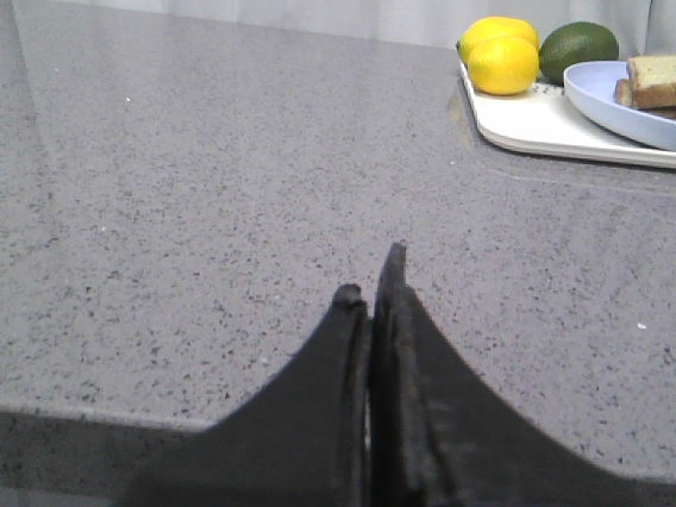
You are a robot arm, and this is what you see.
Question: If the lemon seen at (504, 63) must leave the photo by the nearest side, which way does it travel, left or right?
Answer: Right.

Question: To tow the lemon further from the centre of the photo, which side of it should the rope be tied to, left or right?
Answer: Right.

